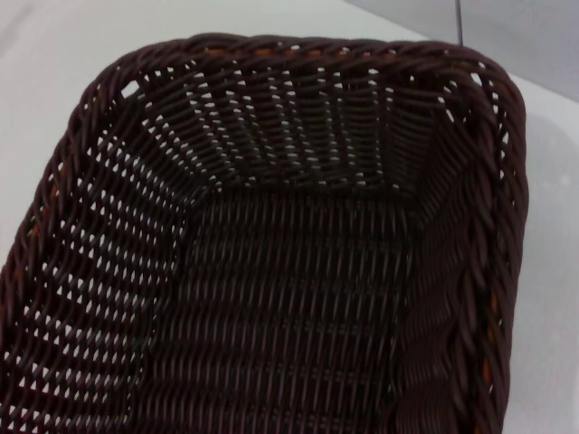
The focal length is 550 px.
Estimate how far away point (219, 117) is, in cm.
28.5
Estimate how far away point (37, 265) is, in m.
0.244
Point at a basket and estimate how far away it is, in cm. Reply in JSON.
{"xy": [268, 241], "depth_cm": 31.0}
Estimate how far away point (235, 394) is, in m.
0.278
